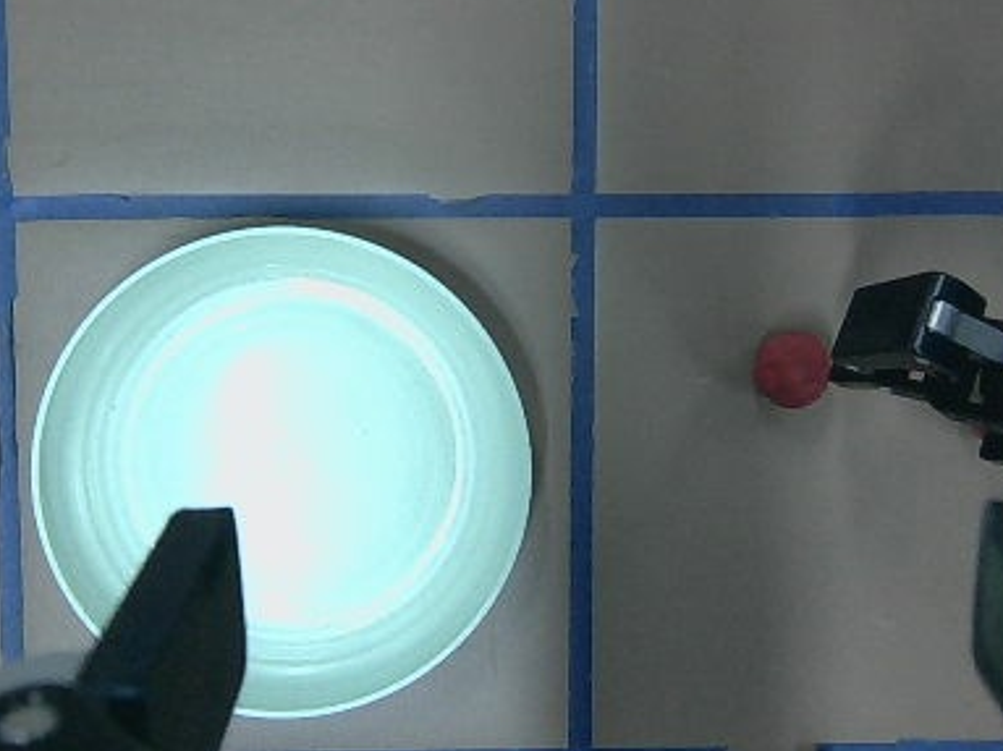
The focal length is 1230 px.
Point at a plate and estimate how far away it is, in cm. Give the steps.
Position in the image: (284, 467)
Edges: (68, 341), (500, 587)
Apparent size = sqrt((500 - 68)**2 + (587 - 341)**2) = 497 px
Actual size ~ 19.9 cm
Distance = focal length * actual size / apparent size = 1230 * 19.9 / 497 = 49.2 cm
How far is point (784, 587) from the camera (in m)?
0.521
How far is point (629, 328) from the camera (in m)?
0.511
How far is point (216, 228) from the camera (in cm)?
50.3
